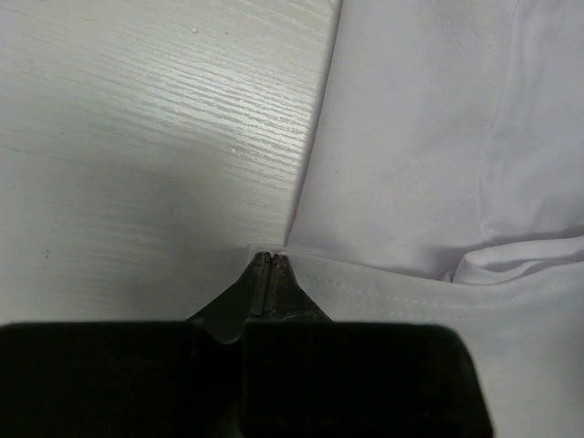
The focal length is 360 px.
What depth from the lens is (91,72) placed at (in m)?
0.127

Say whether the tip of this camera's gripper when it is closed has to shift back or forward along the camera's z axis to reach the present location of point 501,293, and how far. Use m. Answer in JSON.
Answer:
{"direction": "forward", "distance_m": 0.025}

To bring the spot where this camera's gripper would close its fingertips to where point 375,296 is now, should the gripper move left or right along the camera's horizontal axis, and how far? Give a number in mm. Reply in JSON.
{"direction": "right", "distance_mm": 47}

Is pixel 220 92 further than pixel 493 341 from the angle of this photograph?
No

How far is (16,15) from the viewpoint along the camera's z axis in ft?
0.391

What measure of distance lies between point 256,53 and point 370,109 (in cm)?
5.1

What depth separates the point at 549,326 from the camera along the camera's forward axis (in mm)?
190

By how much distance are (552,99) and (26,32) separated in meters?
0.215

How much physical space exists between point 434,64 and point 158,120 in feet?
0.375

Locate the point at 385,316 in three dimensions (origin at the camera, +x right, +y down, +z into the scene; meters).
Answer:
(0.048, 0.045, 0.171)

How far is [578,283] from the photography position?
18.3 centimetres

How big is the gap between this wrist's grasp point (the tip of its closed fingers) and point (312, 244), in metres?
0.019

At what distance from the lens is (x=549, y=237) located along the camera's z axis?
0.175 m

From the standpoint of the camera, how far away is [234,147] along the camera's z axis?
142mm

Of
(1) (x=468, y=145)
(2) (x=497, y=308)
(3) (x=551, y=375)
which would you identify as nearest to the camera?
(1) (x=468, y=145)

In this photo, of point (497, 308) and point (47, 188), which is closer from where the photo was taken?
point (47, 188)

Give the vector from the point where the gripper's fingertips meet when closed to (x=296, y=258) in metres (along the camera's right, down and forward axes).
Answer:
(0.010, -0.001, 0.005)

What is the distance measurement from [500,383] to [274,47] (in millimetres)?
206

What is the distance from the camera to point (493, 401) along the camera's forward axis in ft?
0.639

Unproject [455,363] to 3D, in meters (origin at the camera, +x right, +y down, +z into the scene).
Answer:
(0.016, 0.013, 0.032)

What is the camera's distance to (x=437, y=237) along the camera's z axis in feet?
0.540

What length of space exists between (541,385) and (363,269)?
136 millimetres

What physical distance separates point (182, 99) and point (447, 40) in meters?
0.110

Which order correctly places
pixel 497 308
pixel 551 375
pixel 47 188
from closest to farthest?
pixel 47 188 → pixel 497 308 → pixel 551 375

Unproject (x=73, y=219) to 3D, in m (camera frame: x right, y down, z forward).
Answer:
(-0.080, -0.001, 0.135)

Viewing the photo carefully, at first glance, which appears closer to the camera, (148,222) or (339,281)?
(148,222)

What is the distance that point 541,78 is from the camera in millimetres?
159
